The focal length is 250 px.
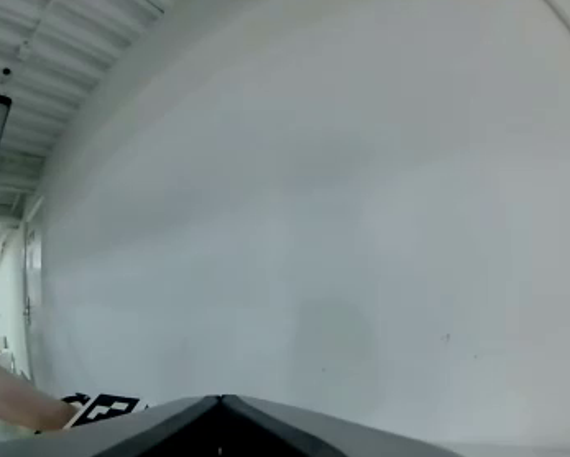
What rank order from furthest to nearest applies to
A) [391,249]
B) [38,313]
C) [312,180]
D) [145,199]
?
[38,313], [145,199], [312,180], [391,249]

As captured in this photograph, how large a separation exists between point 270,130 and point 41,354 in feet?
8.816

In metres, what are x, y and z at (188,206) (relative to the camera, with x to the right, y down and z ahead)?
(-0.292, -0.075, 0.729)

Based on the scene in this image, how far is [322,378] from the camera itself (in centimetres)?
47.4

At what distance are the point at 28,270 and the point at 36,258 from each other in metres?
0.583

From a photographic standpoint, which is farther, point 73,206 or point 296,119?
point 73,206

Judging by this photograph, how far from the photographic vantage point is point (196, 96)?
0.803 m

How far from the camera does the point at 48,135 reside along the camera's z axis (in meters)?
1.654

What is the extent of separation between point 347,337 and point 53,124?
8.672 feet

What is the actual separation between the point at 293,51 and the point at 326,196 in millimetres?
435

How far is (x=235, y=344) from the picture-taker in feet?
1.885

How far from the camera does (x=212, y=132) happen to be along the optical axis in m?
0.732

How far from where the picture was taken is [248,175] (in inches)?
25.43

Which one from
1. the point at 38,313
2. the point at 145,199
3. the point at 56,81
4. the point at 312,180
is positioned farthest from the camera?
the point at 38,313

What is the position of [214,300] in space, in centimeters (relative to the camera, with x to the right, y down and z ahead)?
(-18.5, 19.0, 62.6)

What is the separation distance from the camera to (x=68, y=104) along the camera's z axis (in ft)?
4.767

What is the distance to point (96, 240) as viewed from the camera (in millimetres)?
1001

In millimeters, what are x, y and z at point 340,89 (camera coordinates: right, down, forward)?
(138, -322, 575)

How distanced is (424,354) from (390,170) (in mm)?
350

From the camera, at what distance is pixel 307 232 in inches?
21.73

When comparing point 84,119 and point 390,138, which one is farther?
point 84,119

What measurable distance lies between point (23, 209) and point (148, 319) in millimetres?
3759

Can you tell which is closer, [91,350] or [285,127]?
[285,127]
